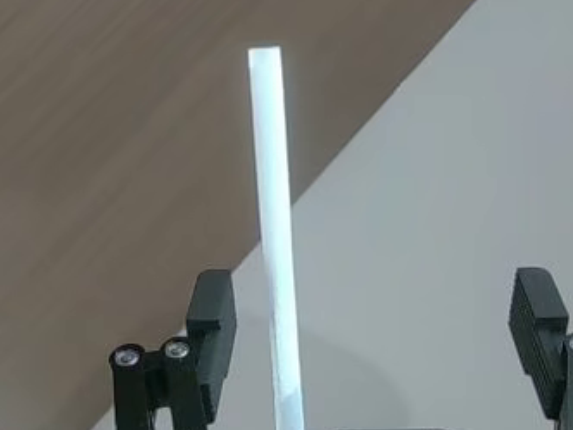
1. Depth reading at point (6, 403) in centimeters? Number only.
58.7
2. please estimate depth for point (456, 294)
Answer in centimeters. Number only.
61.8
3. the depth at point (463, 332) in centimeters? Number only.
60.2
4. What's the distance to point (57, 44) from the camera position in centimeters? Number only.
36.5
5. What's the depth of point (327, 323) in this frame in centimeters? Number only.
67.7
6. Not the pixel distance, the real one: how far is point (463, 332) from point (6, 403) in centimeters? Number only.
38.3
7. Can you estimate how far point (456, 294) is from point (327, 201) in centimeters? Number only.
16.3
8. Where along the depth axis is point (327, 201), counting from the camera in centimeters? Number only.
69.7
